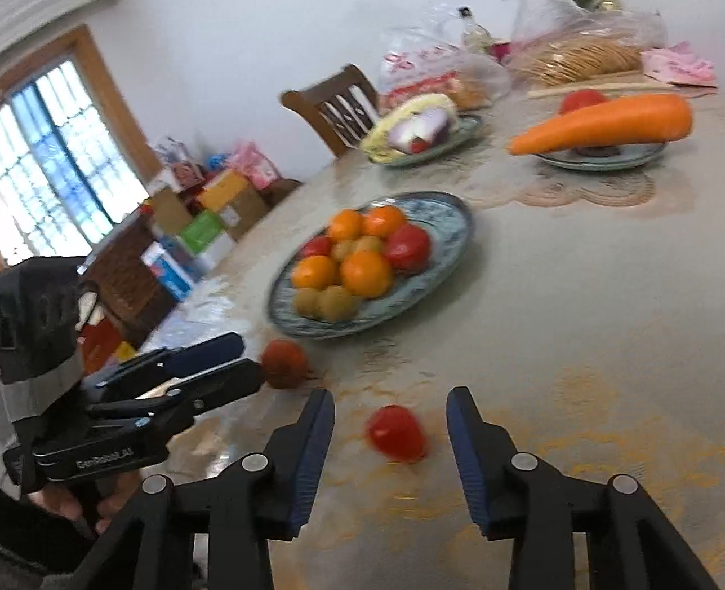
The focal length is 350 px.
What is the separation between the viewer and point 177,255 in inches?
60.32

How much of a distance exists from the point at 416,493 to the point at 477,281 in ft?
0.439

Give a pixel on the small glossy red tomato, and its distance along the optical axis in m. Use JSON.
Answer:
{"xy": [396, 432], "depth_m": 0.136}

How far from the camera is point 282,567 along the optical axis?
0.124 metres

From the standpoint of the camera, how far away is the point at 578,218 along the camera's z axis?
21.0cm

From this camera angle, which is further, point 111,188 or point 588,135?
point 111,188

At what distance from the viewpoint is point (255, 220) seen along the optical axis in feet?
6.046

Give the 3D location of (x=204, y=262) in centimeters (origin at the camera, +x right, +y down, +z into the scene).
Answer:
(-80.4, -17.1, 163.4)

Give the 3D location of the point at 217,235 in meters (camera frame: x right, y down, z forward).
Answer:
(-0.768, -0.314, 1.699)

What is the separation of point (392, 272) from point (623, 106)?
24.7 centimetres

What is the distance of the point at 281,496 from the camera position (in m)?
0.070

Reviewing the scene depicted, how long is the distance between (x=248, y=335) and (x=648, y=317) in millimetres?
295

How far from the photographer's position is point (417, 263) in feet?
0.732

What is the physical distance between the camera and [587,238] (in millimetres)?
191

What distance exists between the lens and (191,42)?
1.370 m

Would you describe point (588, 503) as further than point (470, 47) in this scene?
No

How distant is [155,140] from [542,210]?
219.3 cm
